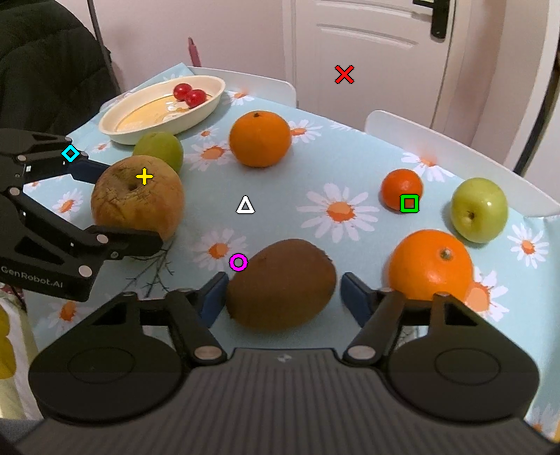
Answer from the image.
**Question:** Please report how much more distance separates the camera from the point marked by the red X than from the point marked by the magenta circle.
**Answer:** 934 mm

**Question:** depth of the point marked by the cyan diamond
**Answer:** 147 mm

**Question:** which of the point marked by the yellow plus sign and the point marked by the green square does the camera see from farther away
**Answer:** The point marked by the green square

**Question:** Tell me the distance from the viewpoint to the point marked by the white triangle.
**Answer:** 222 mm

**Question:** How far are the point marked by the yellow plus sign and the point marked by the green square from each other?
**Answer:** 200 mm

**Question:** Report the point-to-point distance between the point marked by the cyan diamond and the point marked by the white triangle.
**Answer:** 156 mm

